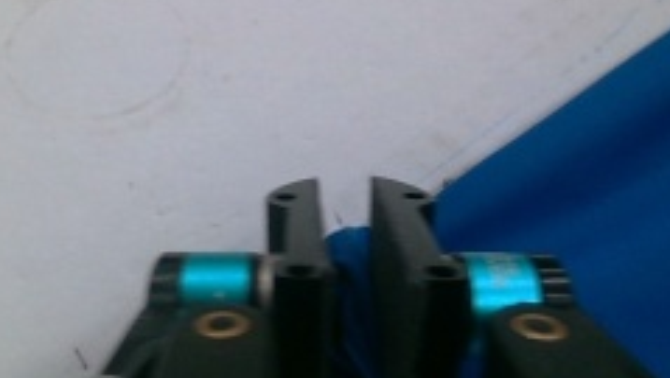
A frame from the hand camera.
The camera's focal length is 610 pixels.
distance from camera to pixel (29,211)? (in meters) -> around 0.140 meters
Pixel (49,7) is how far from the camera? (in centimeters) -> around 17.4 centimeters
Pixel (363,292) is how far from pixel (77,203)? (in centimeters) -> around 7.8 centimeters
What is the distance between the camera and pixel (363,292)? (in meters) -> around 0.104 meters
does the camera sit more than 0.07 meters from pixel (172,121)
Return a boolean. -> true
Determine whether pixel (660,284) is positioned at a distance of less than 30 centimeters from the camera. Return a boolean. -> true
